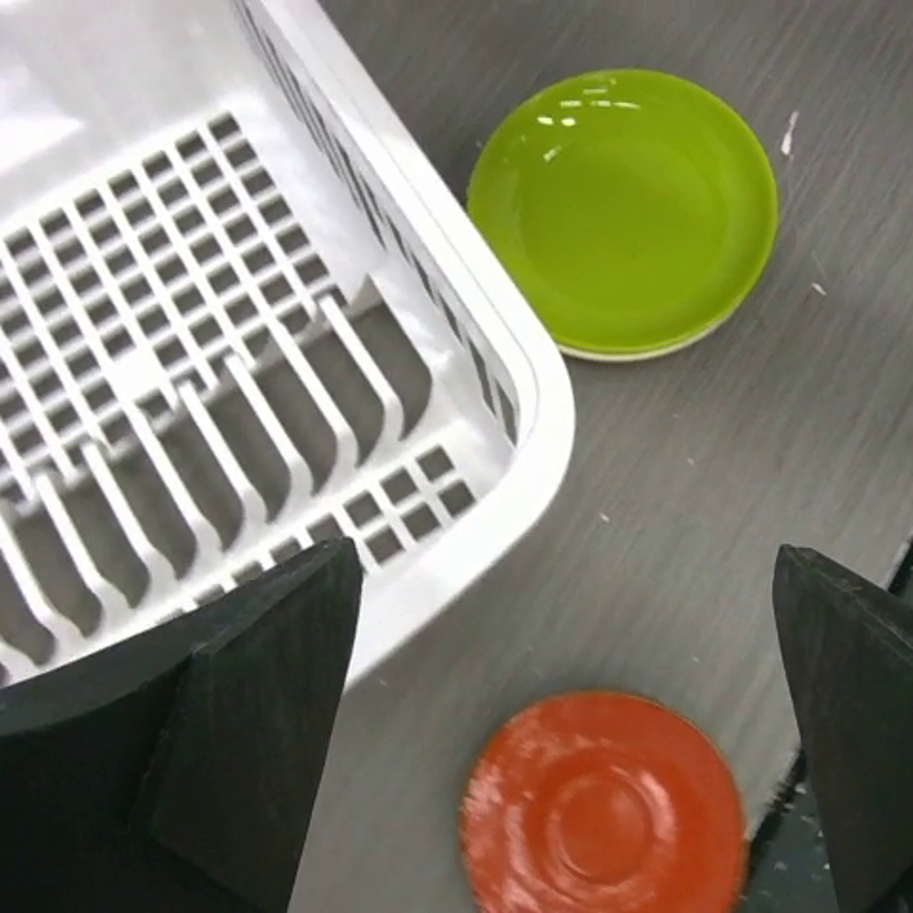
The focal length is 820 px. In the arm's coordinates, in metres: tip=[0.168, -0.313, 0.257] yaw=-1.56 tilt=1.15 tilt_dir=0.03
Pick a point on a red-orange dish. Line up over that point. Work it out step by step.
Red-orange dish: pixel (603, 822)
Going straight down, the gripper lands at: (591, 642)
Gap right in the picture ≈ 0.004 m
Gap up in the picture ≈ -0.076 m
Picture right, in the arm's axes = (cos(yaw), sin(yaw)) = (cos(-1.56), sin(-1.56)) = (0.011, -1.000)
Picture up, in the arm's axes = (-sin(yaw), cos(yaw)) = (1.000, 0.011)
Move = gap right × picture right + gap up × picture up = 0.004 × (0.011, -1.000) + (-0.076) × (1.000, 0.011) = (-0.076, -0.005) m
Goal = tip + move = (0.168, -0.313) + (-0.076, -0.005) = (0.092, -0.318) m
Distance to move = √((-0.076)² + (-0.005)²) = 0.076 m
Lined up before moving (within 0.02 m)? 0.076 ≥ 0.02, so no
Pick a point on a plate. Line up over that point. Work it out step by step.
Plate: pixel (621, 191)
Going straight down, the gripper lands at: (591, 642)
Gap right in the picture ≈ 0.017 m
Gap up in the picture ≈ 0.222 m
Picture right, in the arm's axes = (cos(yaw), sin(yaw)) = (cos(-1.56), sin(-1.56)) = (0.011, -1.000)
Picture up, in the arm's axes = (-sin(yaw), cos(yaw)) = (1.000, 0.011)
Move = gap right × picture right + gap up × picture up = 0.017 × (0.011, -1.000) + 0.222 × (1.000, 0.011) = (0.222, -0.015) m
Goal = tip + move = (0.168, -0.313) + (0.222, -0.015) = (0.390, -0.328) m
Distance to move = √(0.222² + (-0.015)²) = 0.223 m
Lined up before moving (within 0.02 m)? 0.223 ≥ 0.02, so no
